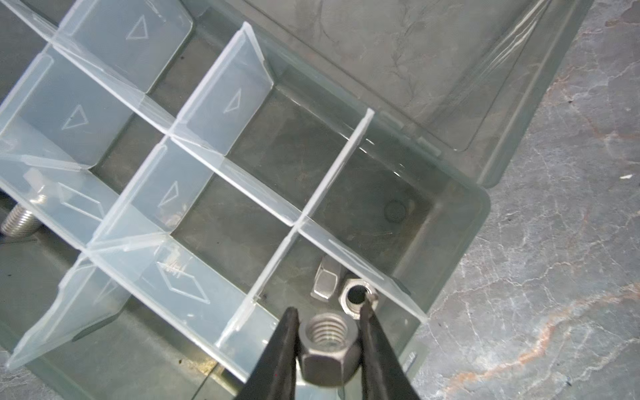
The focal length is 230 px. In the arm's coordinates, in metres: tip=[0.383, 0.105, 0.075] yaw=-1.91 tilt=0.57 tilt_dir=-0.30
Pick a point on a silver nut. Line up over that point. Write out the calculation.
Silver nut: pixel (330, 272)
Going straight down, the gripper lands at: (325, 323)
Offset right in the image: about 0.002 m
Offset up in the image: about 0.007 m
Image right, in the arm's axes = (cos(yaw), sin(yaw)) = (cos(-1.91), sin(-1.91)) = (-0.333, -0.943)
Image up, in the arm's axes = (-sin(yaw), cos(yaw)) = (0.943, -0.333)
Move = offset right * image right + offset up * image up = 0.002 * (-0.333, -0.943) + 0.007 * (0.943, -0.333) = (0.006, -0.004) m
New position = tip + move = (0.383, 0.105) + (0.006, -0.004) = (0.389, 0.101) m
Distance to move = sqrt(0.006^2 + (-0.004)^2) = 0.007 m
Lined up to begin with (within 0.02 m)? 0.007 < 0.02, so yes
